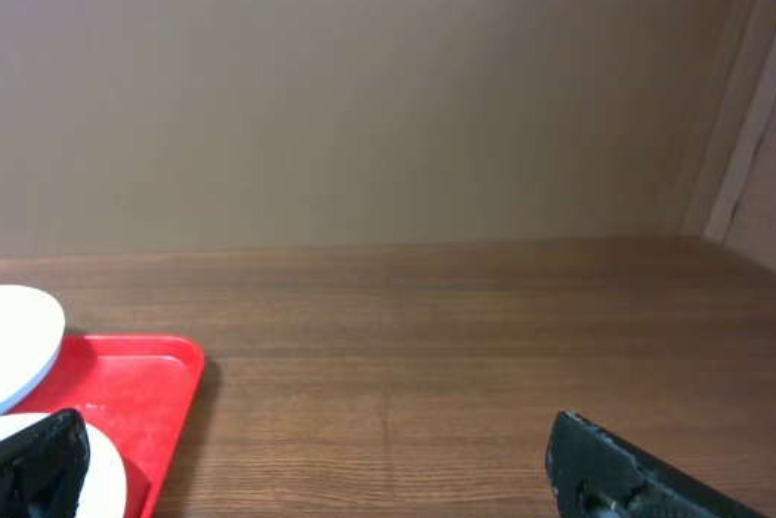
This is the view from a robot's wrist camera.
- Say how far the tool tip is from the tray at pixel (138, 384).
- 33.3 cm
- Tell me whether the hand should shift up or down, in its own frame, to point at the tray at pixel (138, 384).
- down
